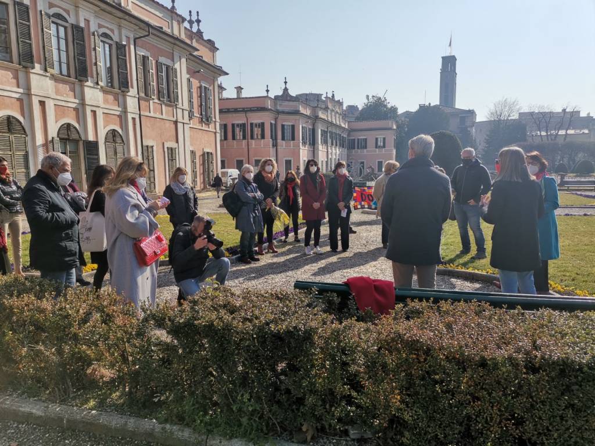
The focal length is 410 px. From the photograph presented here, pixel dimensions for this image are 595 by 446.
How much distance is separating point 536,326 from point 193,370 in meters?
2.15

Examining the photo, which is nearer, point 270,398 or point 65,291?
point 270,398

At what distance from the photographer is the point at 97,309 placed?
3.28 meters

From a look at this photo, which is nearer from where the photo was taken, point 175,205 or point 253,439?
point 253,439

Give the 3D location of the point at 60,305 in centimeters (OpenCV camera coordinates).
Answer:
(-184, 64, 322)

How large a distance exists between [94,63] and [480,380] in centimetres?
2028

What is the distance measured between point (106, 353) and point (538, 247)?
4.23 meters

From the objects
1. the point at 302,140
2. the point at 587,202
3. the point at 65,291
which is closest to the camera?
the point at 65,291

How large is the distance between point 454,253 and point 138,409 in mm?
7252

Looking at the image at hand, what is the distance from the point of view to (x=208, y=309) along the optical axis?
9.11 ft

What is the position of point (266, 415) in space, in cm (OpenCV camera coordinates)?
(-19, 120, 259)

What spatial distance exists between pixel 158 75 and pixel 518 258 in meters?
22.9

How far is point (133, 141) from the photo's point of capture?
823 inches

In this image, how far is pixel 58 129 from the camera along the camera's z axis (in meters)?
16.4

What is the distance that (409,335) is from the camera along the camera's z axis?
2.39 meters

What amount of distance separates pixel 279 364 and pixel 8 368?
2297mm

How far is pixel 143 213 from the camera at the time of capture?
4.00m

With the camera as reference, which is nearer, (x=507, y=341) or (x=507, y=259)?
(x=507, y=341)

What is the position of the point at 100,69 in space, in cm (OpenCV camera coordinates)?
(-883, -690, 1856)

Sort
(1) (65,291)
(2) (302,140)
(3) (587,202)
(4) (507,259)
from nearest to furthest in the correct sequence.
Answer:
(1) (65,291) → (4) (507,259) → (3) (587,202) → (2) (302,140)

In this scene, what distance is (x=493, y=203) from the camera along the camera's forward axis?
14.5 feet

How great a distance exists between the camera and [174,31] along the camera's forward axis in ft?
81.3

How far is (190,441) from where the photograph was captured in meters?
2.64
